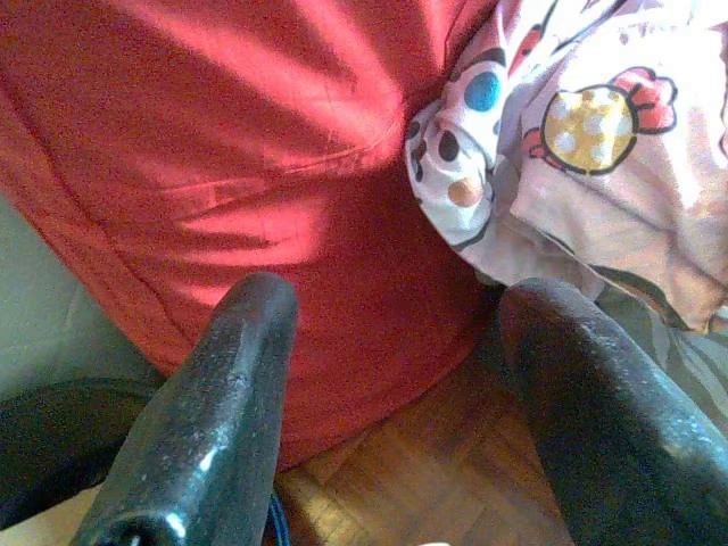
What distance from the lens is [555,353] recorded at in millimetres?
78

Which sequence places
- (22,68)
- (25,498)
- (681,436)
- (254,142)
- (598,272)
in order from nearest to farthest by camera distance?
(681,436)
(22,68)
(254,142)
(598,272)
(25,498)

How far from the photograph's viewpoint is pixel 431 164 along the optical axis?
338 mm

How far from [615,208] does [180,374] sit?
0.333 meters

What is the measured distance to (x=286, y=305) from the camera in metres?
0.093

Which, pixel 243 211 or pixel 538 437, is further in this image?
pixel 243 211

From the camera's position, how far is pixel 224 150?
0.754ft

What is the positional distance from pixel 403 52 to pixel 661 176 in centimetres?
19.2

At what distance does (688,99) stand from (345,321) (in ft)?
1.066

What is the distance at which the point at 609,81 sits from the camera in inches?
12.77

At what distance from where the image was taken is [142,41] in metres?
0.165

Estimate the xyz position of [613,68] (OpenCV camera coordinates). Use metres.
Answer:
(0.183, -0.149, 0.329)

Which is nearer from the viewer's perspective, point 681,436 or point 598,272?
point 681,436

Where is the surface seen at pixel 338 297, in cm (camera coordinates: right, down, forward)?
(-2.3, 2.3, 41.7)

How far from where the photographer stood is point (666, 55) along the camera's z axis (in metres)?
0.325

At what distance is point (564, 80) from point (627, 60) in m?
0.045

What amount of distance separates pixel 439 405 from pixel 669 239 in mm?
432

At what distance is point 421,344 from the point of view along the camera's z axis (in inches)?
22.80

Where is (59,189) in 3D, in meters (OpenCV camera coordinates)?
(-0.145, -0.039, 0.216)

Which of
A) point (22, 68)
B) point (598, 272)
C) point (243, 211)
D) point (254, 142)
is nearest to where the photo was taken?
point (22, 68)

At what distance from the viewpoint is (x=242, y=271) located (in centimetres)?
32.1

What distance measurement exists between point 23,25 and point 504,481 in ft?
2.160
